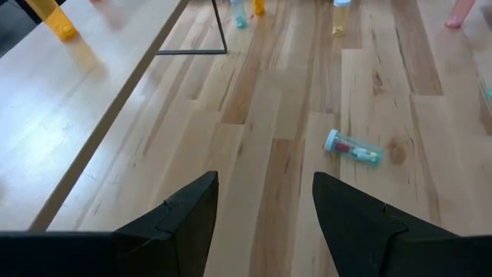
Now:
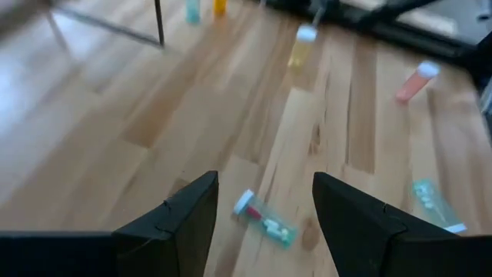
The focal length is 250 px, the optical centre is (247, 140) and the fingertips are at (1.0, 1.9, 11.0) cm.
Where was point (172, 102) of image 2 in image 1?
[249, 89]
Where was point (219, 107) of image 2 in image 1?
[286, 81]
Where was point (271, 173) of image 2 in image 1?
[347, 117]
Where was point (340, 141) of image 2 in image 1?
[401, 78]
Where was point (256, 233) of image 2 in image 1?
[349, 160]
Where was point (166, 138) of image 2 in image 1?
[254, 114]
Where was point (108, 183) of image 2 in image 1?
[224, 154]
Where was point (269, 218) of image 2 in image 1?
[357, 146]
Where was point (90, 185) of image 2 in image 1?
[213, 158]
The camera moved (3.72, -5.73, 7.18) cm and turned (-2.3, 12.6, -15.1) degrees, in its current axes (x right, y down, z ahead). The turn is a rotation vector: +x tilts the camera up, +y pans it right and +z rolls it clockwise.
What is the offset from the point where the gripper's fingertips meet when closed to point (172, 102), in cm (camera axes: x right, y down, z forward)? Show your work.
In image 1: (249, 89)
Lens distortion: small
Corrected for the turn = (249, 89) rotated by (2.3, -12.6, 15.1) degrees = (209, 73)
Parallax in x = 209 - 172 = 37 px
Pixels from centre = 209 - 247 = -38 px
Depth = (focal length * move right - pixels from centre * move ahead) / parallax = (250 * 3.72 - (-38) * 7.18) / 37 = (930 - (-272.84)) / 37 = 1202.84 / 37 = 32.5 cm
Right of the camera = (x - centre x) * depth / focal length = (172 - 247) * 32.5 / 250 = -9.8 cm
Down from the camera = (y - centre y) * depth / focal length = (102 - 140) * 32.5 / 250 = -4.9 cm
From the fingertips = (right, down, depth) - fingertips = (-9.8, -4.9, 32.5) - (1.0, 1.9, 11.0) = (-10.8, -6.8, 21.5) cm
Between the fingers? no
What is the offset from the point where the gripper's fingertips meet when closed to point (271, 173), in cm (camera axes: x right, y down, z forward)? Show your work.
In image 1: (347, 117)
Lens distortion: small
Corrected for the turn = (347, 117) rotated by (2.3, -12.6, 15.1) degrees = (292, 127)
Parallax in y = 127 - 173 = -46 px
Pixels from centre = 127 - 140 = -13 px
Depth = (focal length * move down - pixels from centre * move ahead) / parallax = (250 * (-5.73) - (-13) * 7.18) / (-46) = (-1432.5 - (-93.34)) / (-46) = -1339.16 / (-46) = 29.1 cm
Right of the camera = (x - centre x) * depth / focal length = (271 - 247) * 29.1 / 250 = 2.8 cm
Down from the camera = (y - centre y) * depth / focal length = (173 - 140) * 29.1 / 250 = 3.8 cm
From the fingertips = (right, down, depth) - fingertips = (2.8, 3.8, 29.1) - (1.0, 1.9, 11.0) = (1.8, 1.9, 18.1) cm
Between the fingers? no
